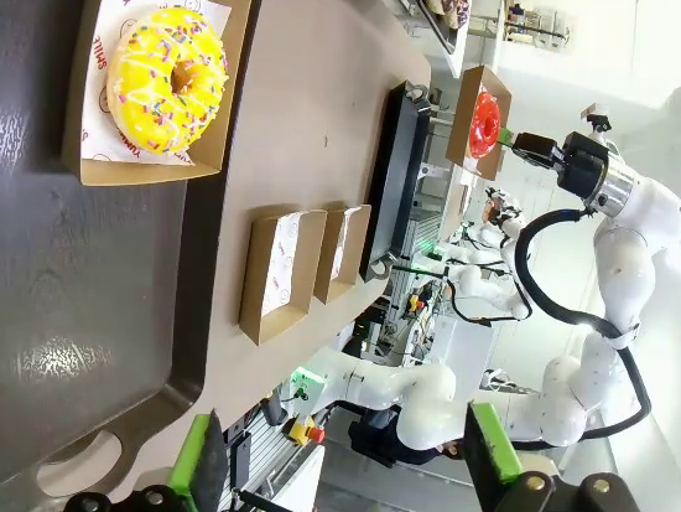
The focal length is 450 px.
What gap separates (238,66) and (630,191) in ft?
1.757

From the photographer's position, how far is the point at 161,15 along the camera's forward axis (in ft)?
0.726

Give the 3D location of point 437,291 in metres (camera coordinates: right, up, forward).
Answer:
(0.699, -0.256, 3.169)

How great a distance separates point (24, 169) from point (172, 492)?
7.90 inches

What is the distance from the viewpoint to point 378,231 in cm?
90.9

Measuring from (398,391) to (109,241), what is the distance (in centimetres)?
88.9

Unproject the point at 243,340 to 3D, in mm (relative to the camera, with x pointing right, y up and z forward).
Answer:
(-111, -96, 498)

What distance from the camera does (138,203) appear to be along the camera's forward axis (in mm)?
292

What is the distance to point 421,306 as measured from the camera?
292.7cm

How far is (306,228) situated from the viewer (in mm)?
566

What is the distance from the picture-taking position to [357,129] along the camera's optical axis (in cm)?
66.7

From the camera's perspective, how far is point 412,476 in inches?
147.02

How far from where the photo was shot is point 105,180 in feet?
0.728

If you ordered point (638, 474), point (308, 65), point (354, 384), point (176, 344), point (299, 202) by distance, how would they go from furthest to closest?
1. point (638, 474)
2. point (354, 384)
3. point (299, 202)
4. point (308, 65)
5. point (176, 344)

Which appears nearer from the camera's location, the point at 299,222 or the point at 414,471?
the point at 299,222

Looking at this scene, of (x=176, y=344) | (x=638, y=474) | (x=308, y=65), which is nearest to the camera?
(x=176, y=344)

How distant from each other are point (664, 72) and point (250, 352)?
476.3cm

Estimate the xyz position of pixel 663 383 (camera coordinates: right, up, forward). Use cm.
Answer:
(218.5, -84.6, 239.3)

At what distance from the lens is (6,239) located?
0.650ft

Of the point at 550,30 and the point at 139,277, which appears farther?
the point at 550,30

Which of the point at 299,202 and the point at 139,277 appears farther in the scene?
the point at 299,202

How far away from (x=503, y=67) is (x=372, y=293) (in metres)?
3.904

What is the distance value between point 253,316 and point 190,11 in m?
0.315
